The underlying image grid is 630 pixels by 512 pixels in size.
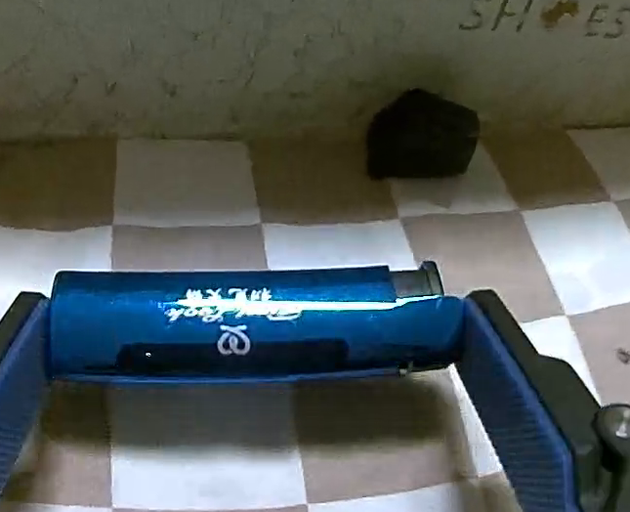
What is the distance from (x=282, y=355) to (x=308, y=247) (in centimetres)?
5.5

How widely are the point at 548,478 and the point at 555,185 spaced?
13.0 centimetres

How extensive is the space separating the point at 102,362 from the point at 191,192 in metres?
0.072

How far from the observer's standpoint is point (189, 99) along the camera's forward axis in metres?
0.167

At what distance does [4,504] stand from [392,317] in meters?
0.088

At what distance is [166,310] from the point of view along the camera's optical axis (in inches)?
4.11

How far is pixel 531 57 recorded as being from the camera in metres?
0.174

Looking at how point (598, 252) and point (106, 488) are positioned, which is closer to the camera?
point (106, 488)

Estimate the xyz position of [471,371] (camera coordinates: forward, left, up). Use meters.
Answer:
(0.109, -0.029, -0.022)

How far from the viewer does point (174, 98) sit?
0.544 feet

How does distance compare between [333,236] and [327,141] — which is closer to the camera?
[333,236]

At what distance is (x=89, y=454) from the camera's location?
0.117 metres

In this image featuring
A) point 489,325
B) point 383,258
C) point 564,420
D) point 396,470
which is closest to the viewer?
point 564,420

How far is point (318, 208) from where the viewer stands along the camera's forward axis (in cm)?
16.7

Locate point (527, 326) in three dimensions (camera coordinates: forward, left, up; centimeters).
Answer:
(15.1, -5.6, -2.0)

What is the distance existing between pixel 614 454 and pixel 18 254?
0.140m

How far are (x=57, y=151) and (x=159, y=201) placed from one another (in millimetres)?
38

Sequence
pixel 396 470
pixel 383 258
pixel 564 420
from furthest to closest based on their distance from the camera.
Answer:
1. pixel 383 258
2. pixel 396 470
3. pixel 564 420

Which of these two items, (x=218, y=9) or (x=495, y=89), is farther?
(x=495, y=89)

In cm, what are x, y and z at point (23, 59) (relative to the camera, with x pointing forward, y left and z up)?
(14.4, 8.0, 5.2)

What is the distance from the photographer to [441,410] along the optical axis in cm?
13.4

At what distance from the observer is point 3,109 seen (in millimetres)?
158

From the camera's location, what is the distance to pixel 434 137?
6.61 inches
